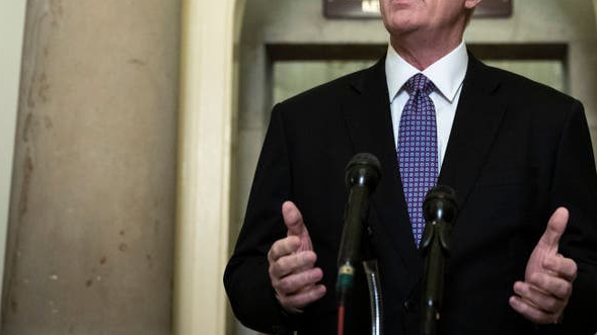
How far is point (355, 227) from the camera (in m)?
1.451
